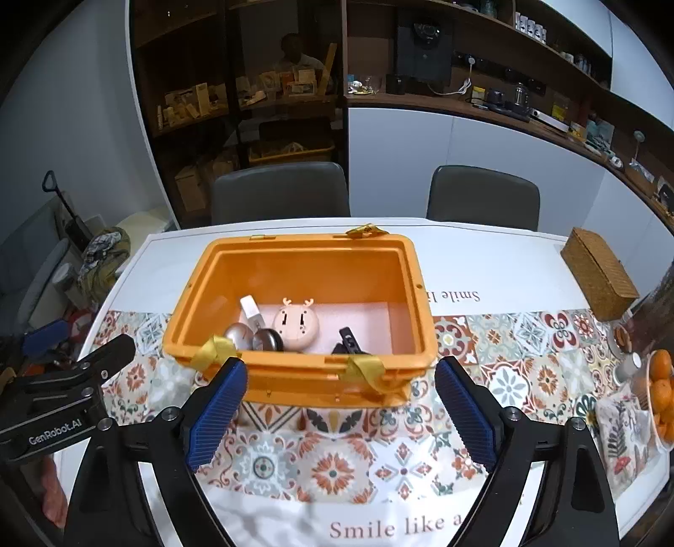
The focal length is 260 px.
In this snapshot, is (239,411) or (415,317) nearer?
(415,317)

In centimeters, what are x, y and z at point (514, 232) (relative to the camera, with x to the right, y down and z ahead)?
(49.0, -16.4, 60.5)

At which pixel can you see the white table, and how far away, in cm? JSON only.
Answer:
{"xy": [484, 256], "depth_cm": 53.6}

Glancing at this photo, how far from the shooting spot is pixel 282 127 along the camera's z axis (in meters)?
1.105

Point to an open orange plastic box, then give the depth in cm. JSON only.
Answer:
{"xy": [417, 302], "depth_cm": 27.1}

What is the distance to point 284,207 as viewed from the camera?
654mm

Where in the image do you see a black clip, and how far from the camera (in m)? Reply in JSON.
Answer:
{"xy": [348, 342], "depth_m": 0.337}

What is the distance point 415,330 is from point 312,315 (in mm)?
168

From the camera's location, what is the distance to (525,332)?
0.397 meters

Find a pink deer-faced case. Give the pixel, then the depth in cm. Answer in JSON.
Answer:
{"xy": [296, 325], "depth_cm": 36.8}

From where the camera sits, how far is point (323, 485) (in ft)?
0.854

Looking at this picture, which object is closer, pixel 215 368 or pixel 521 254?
pixel 215 368

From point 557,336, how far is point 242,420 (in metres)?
0.587

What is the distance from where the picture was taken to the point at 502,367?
0.357 meters

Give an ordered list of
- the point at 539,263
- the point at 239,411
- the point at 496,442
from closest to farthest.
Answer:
the point at 496,442 < the point at 239,411 < the point at 539,263

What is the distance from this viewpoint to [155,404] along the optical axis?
0.318 meters

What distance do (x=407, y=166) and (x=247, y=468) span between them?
1015 mm

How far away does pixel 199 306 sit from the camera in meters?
0.298

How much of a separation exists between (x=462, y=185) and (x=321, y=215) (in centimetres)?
38.2

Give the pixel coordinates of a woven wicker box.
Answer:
(597,277)

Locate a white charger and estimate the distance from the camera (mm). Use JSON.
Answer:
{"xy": [250, 309], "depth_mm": 390}

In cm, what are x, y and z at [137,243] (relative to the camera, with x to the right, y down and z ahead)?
(-106.6, -24.2, 104.4)

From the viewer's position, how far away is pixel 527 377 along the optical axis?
33.7 cm
